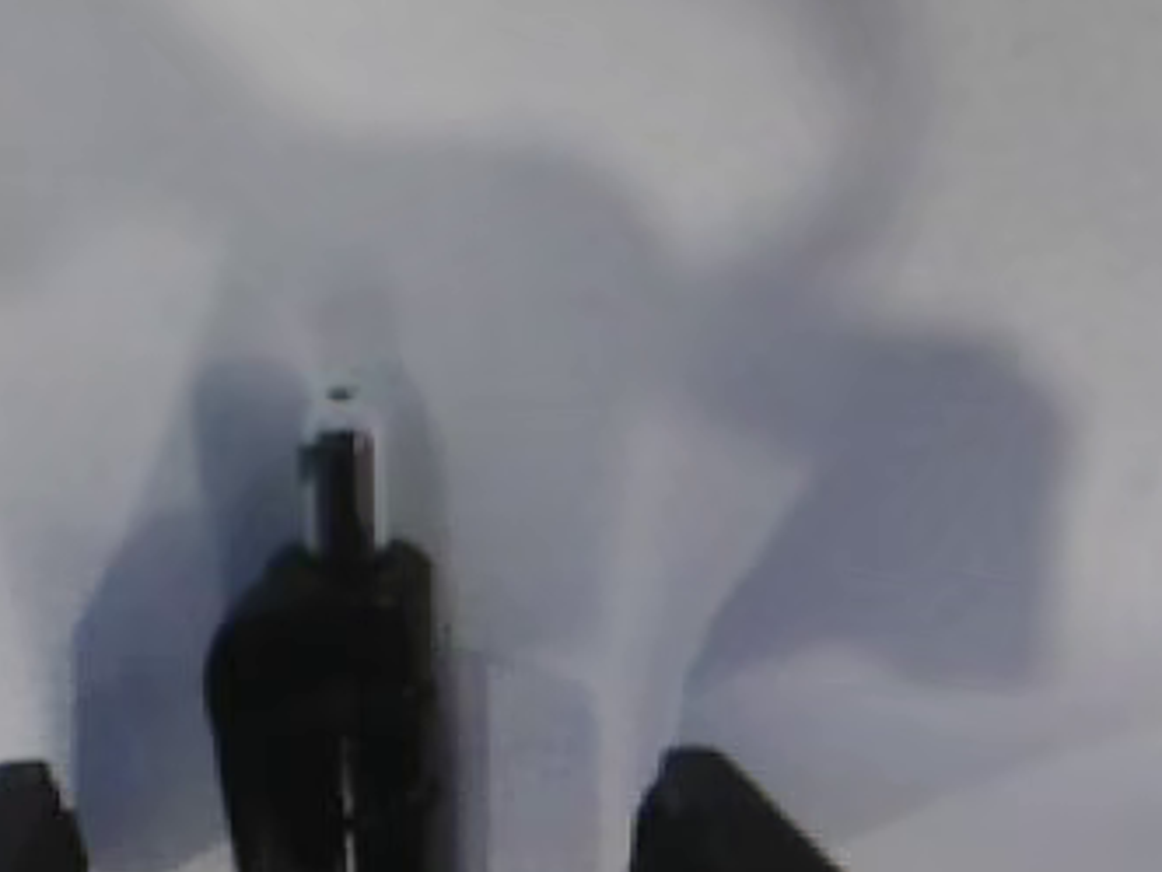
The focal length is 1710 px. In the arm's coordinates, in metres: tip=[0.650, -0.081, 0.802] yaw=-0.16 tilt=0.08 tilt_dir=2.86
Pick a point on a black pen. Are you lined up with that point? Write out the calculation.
Black pen: pixel (327, 653)
Going straight down, the gripper lands at: (337, 804)
Error right in the image ≈ 0.000 m
Error up in the image ≈ 0.013 m
Image right, in the arm's axes = (cos(yaw), sin(yaw)) = (cos(-0.16), sin(-0.16)) = (0.987, -0.159)
Image up, in the arm's axes = (-sin(yaw), cos(yaw)) = (0.159, 0.987)
Move = error right × image right + error up × image up = 0.000 × (0.987, -0.159) + 0.013 × (0.159, 0.987) = (0.002, 0.013) m
Goal = tip + move = (0.650, -0.081) + (0.002, 0.013) = (0.652, -0.068) m
Distance to move = √(0.002² + 0.013²) = 0.013 m
Lined up (within 0.02 m)? 0.013 < 0.02, so yes
